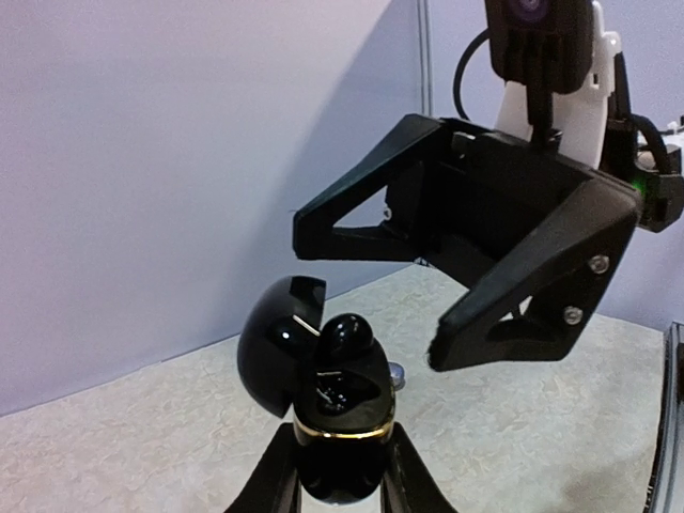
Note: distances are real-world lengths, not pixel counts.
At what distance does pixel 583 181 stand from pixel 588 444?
44.0 centimetres

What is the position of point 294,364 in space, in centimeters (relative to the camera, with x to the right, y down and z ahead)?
(-1.0, 2.5, 7.8)

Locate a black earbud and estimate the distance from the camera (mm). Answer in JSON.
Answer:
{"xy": [347, 333], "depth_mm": 90}

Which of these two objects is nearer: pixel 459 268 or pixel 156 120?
pixel 459 268

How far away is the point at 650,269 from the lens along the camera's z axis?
1.977 ft

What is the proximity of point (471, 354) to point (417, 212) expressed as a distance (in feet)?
0.261

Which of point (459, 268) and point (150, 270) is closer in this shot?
point (459, 268)

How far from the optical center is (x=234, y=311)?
68.4 centimetres

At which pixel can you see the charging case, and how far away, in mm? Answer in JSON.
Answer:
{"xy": [340, 428], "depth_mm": 65}

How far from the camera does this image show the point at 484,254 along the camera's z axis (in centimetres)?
14.2

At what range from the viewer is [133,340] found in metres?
0.548

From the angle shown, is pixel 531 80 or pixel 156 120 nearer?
pixel 531 80

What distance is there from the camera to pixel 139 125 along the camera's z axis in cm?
49.4

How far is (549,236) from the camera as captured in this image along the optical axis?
84mm

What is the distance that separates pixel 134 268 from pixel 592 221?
0.608 meters

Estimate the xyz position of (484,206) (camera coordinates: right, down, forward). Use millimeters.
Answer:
(59, -18, 139)

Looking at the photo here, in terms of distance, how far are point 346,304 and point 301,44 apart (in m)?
0.571

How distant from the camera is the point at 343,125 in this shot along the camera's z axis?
786 millimetres

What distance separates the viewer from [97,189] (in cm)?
47.0
